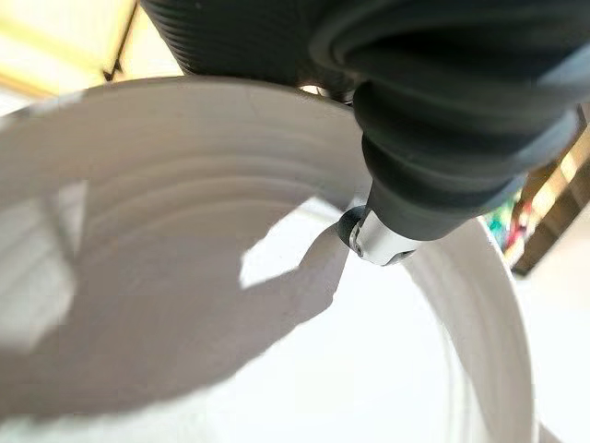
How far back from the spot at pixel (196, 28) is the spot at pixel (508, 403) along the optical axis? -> Approximately 45 millimetres.
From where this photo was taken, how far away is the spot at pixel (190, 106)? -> Approximately 118 millimetres.
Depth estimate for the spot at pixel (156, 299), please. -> Approximately 137 millimetres.
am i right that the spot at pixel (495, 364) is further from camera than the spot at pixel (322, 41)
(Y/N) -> Y.
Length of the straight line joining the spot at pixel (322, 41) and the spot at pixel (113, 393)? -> Approximately 152 millimetres.
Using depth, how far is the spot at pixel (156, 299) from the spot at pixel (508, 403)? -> Approximately 173 millimetres.
